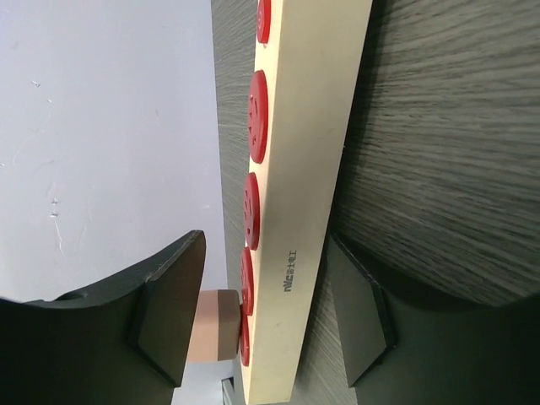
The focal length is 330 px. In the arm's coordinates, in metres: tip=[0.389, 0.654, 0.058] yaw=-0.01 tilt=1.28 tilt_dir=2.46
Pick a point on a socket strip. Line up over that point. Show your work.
Socket strip: at (310, 40)
Spot straight below the gripper: (265, 241)
Error right in the picture: about 0.033 m
Error up in the picture: about 0.078 m
Picture right, in the arm's axes = (cos(yaw), sin(yaw)) = (cos(-0.01), sin(-0.01)) = (1.000, -0.010)
Picture up, in the arm's axes = (-sin(yaw), cos(yaw)) = (0.010, 1.000)
Move = error right * picture right + error up * picture up = 0.033 * (1.000, -0.010) + 0.078 * (0.010, 1.000) = (0.034, 0.078) m
New position = tip + move = (0.389, 0.654) + (0.034, 0.078) = (0.423, 0.732) m
Length of the move = sqrt(0.034^2 + 0.078^2) = 0.085 m
Lined up before moving (within 0.02 m)? 0.085 >= 0.02, so no
